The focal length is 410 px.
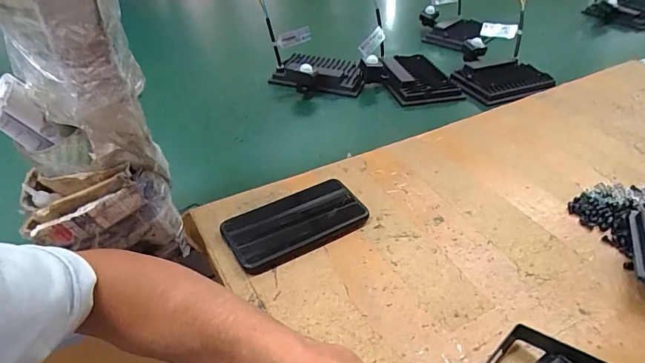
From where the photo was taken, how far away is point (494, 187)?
1.743 ft

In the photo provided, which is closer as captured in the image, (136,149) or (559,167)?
(136,149)

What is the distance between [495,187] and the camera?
532 millimetres

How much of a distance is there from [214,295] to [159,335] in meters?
0.05

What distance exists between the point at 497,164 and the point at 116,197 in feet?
1.55

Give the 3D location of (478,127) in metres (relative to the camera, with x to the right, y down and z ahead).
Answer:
(0.250, -0.087, 0.660)

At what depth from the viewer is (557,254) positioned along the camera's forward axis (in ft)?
1.48

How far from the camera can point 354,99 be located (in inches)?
31.42

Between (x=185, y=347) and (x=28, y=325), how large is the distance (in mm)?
97

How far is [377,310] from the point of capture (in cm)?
39.0

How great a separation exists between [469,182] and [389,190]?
10.8 cm

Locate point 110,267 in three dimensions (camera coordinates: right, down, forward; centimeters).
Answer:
(-16.7, 6.7, 32.4)

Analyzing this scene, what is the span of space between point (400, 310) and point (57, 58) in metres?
0.36

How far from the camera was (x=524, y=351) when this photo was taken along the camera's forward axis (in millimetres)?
360

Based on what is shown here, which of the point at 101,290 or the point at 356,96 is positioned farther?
the point at 356,96

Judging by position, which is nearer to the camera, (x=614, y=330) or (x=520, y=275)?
(x=614, y=330)

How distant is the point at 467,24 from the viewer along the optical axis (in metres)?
1.13

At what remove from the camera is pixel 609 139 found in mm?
632

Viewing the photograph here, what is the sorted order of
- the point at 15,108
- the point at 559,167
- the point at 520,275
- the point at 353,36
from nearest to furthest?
the point at 15,108
the point at 520,275
the point at 559,167
the point at 353,36

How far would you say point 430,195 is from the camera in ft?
1.70

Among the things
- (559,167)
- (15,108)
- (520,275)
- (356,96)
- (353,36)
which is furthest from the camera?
(353,36)

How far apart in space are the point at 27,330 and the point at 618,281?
0.51m

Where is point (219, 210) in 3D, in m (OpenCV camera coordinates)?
(-0.123, 0.035, 0.492)
